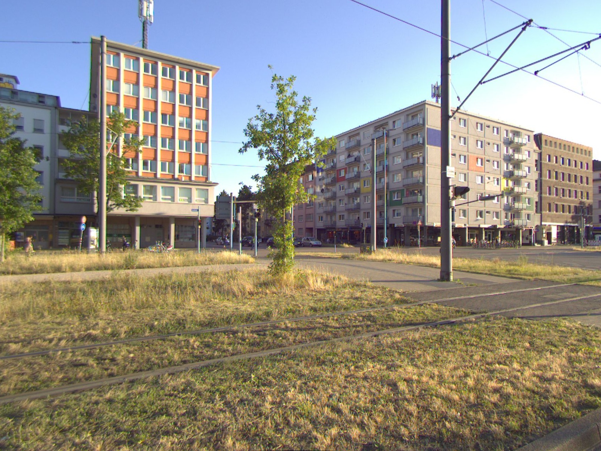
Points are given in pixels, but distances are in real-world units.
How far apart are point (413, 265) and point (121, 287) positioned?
36.3 feet

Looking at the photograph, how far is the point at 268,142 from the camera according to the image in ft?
33.8

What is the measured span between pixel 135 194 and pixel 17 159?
94.6 feet

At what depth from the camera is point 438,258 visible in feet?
39.5

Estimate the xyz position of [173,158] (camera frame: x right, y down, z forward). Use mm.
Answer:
(-15628, -7928, 45524)

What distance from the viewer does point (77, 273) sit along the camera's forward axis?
1233 cm

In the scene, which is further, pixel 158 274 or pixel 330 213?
pixel 330 213

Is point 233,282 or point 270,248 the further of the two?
point 270,248

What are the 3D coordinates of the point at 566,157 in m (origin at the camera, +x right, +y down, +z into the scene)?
(55.00, -13.48, 76.98)

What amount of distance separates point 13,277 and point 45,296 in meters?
4.08

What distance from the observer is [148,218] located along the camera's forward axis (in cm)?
4983

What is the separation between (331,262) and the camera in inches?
633

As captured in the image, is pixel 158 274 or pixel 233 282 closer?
pixel 233 282

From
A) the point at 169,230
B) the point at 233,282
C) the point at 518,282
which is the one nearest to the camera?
the point at 233,282

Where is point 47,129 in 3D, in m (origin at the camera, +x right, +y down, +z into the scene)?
(-30.52, -11.14, 44.45)

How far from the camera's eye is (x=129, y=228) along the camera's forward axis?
162ft

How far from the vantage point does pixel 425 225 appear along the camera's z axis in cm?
5982

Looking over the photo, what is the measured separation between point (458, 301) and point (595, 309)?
8.04ft

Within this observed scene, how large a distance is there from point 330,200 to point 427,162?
2507cm

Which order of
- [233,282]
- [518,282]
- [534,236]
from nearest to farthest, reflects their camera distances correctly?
1. [233,282]
2. [518,282]
3. [534,236]

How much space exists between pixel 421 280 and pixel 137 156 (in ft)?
133

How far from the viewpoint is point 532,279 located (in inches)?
473

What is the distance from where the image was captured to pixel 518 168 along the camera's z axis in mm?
66195
